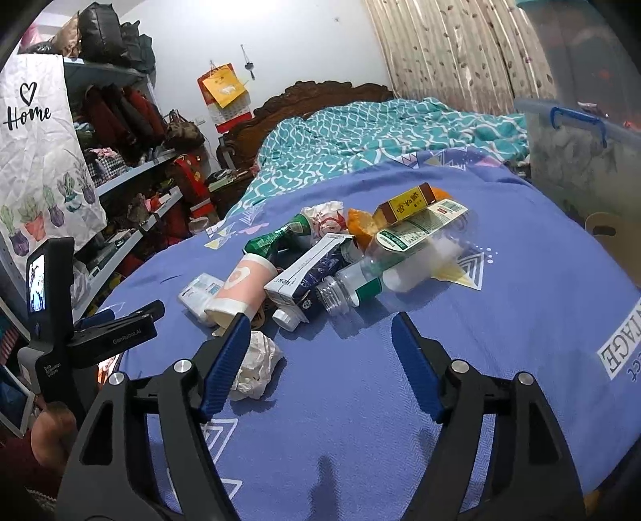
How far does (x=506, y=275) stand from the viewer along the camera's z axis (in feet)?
0.732

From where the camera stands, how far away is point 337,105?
2037mm

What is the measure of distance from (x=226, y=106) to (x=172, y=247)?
191.7 centimetres

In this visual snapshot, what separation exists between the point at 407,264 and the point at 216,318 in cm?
22.1

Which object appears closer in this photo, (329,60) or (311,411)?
(311,411)

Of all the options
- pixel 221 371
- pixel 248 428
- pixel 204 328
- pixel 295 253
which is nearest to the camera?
pixel 221 371

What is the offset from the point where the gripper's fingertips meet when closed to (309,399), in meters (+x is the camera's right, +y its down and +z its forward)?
(-0.010, 0.087, 0.062)

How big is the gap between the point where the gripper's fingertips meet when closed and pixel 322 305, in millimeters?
139

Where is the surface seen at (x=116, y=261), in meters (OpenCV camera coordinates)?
(-1.065, 0.016, 0.974)

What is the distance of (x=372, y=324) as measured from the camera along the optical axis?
24.2 cm

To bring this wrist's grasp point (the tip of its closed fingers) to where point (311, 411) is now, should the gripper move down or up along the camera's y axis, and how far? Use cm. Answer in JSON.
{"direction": "down", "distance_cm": 9.3}

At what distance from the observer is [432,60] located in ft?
4.049

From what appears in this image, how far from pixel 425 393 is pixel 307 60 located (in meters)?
2.649

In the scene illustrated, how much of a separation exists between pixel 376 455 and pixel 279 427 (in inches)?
3.39

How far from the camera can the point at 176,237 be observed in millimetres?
1829

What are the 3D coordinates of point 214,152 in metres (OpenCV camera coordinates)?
(-1.051, -1.052, 2.152)

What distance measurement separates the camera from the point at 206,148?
6.932ft

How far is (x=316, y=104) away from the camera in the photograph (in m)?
2.024

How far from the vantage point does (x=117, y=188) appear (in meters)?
1.132

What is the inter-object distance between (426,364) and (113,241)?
1531 millimetres

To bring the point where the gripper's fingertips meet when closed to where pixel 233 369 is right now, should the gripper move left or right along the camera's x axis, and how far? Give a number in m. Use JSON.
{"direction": "left", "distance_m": 0.036}

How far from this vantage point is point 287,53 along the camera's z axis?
5.818ft

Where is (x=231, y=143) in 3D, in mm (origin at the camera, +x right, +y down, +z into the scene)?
(-851, -1106, 2090)

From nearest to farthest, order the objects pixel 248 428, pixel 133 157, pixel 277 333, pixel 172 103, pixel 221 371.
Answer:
pixel 221 371 < pixel 248 428 < pixel 277 333 < pixel 133 157 < pixel 172 103

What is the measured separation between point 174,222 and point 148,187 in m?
0.383

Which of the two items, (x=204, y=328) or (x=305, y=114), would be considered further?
(x=305, y=114)
